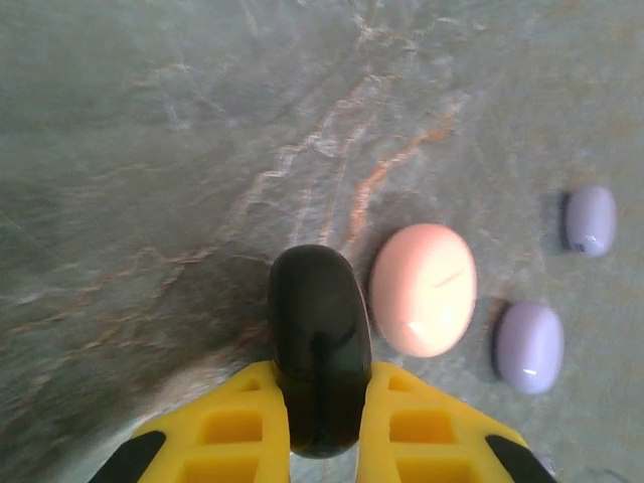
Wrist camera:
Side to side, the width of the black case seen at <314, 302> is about 2.0 centimeters.
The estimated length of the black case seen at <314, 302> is 4.5 centimeters.
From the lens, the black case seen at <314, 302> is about 7.9 centimeters away.
